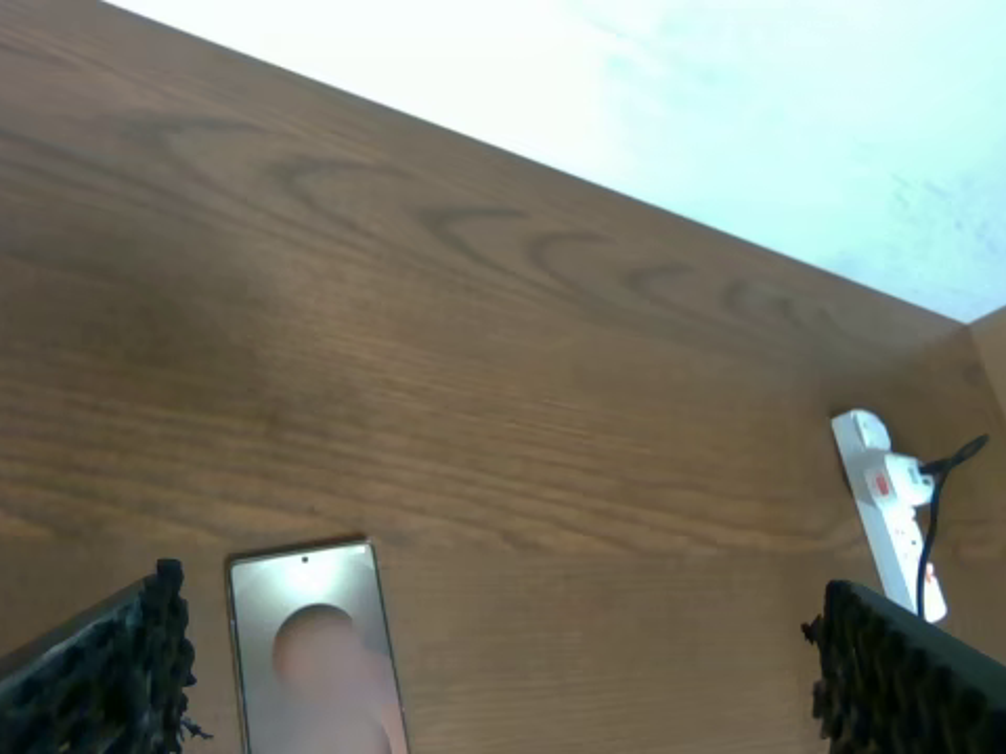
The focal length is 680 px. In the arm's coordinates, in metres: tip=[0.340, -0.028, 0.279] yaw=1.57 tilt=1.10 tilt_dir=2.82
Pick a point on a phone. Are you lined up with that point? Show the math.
Phone: pixel (317, 688)
Spot straight below the gripper: (176, 731)
Gap right in the picture ~ 0.060 m
Gap up in the picture ~ 0.022 m
Picture right, in the arm's axes = (cos(yaw), sin(yaw)) = (cos(1.57), sin(1.57)) = (0.001, 1.000)
Picture up, in the arm's axes = (-sin(yaw), cos(yaw)) = (-1.000, 0.001)
Move = gap right * picture right + gap up * picture up = 0.060 * (0.001, 1.000) + 0.022 * (-1.000, 0.001) = (-0.022, 0.060) m
New position = tip + move = (0.340, -0.028) + (-0.022, 0.060) = (0.318, 0.032) m
Distance to move = sqrt((-0.022)**2 + 0.060**2) = 0.064 m
Lined up (within 0.02 m)? 0.064 >= 0.02, so no
